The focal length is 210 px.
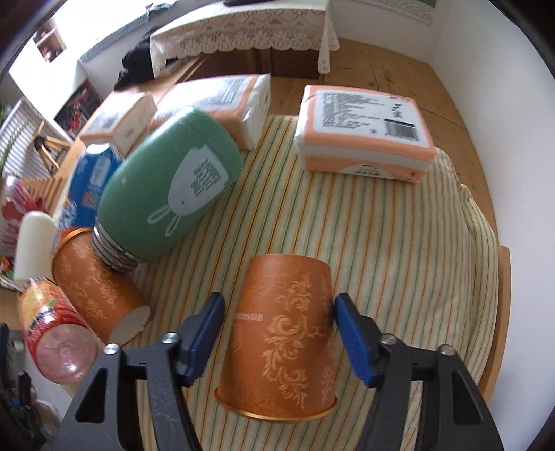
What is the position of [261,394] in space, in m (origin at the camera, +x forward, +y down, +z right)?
(0.078, 0.069, -0.008)

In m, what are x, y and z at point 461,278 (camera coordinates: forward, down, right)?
(0.142, 0.035, 0.169)

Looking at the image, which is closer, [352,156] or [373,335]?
[373,335]

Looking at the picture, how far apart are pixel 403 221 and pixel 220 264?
15.7 cm

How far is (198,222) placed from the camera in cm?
17.6

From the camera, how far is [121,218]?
4.33 inches

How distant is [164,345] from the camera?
0.07 metres

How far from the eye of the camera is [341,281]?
0.511 ft

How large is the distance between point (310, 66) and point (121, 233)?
0.89 meters

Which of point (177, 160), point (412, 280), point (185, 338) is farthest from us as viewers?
point (412, 280)

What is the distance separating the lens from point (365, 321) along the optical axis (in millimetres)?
89

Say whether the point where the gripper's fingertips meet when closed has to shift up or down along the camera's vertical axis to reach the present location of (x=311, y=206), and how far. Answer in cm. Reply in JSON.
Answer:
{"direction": "up", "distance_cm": 6.4}

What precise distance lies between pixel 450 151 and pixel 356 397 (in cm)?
85.8

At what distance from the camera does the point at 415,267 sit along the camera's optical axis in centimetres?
14.9

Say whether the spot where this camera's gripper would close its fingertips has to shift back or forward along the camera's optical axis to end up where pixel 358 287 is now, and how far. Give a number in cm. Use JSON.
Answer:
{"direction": "forward", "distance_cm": 2.3}

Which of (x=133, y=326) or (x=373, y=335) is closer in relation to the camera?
(x=373, y=335)

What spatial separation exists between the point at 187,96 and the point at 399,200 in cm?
23.4

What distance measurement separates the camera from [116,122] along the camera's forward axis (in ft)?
0.58

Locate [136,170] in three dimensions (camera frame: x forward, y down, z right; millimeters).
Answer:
(112, -46, -93)

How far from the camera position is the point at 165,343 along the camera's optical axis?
69mm

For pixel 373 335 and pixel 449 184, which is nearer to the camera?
pixel 373 335

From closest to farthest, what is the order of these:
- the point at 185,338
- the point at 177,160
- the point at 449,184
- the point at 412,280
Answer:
1. the point at 185,338
2. the point at 177,160
3. the point at 412,280
4. the point at 449,184

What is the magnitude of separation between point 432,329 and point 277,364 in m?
0.14

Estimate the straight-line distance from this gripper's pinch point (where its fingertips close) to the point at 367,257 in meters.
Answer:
0.08

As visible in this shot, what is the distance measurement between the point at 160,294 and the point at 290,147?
0.593 feet

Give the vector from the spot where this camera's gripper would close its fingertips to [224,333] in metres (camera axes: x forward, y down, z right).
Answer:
(0.020, 0.035, -0.043)

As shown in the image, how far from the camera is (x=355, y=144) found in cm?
14.0
